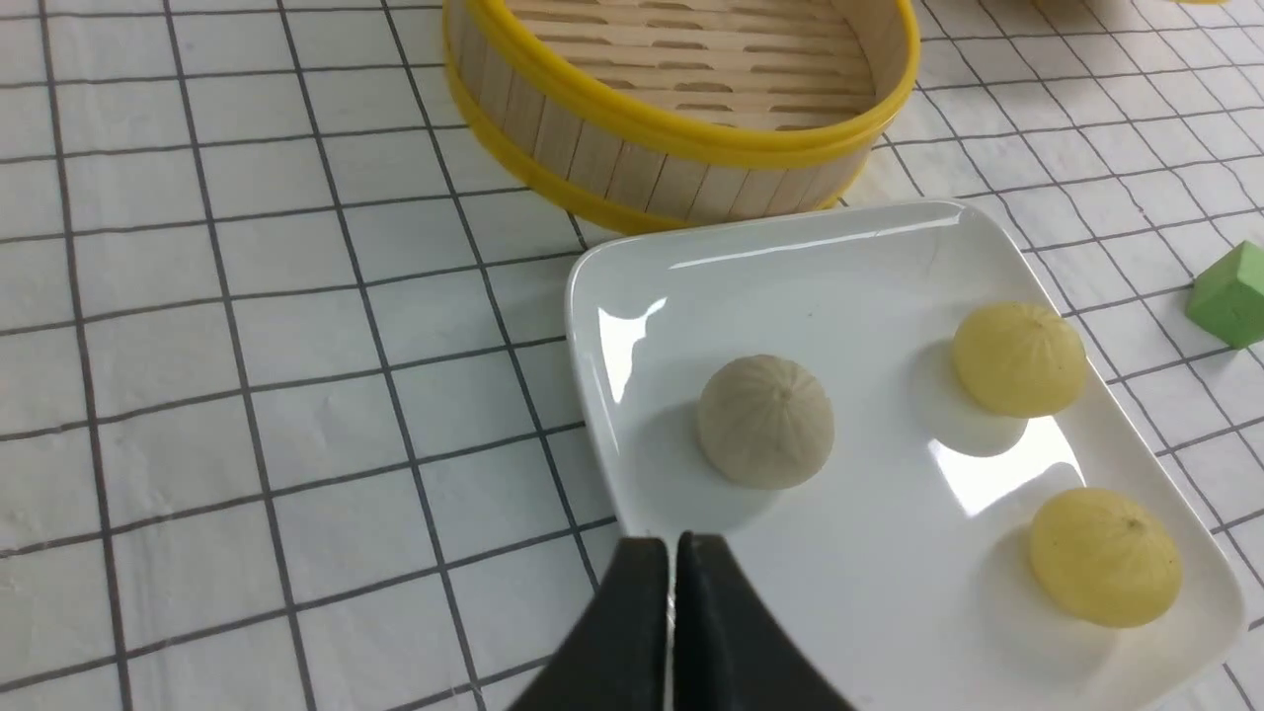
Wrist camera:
Q: Determine the physical width of the beige bun.
A: 5 centimetres.
